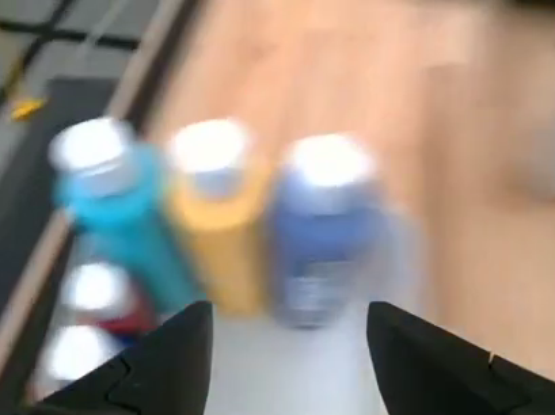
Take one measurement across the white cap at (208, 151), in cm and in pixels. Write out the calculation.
True size ≈ 3.2 cm
Edges: (208, 121), (208, 197)
Size in the image = 197 − 121 = 76 px
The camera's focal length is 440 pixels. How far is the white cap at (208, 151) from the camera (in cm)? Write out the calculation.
Distance = focal length × true size ÷ size in the image = 440 × 3.2 ÷ 76 = 18.5 cm
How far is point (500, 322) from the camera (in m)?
0.307
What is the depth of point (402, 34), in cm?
43.4
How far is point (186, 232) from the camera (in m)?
0.204
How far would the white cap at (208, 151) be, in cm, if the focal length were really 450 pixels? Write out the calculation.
Distance = focal length × true size ÷ size in the image = 450 × 3.2 ÷ 76 = 18.9 cm
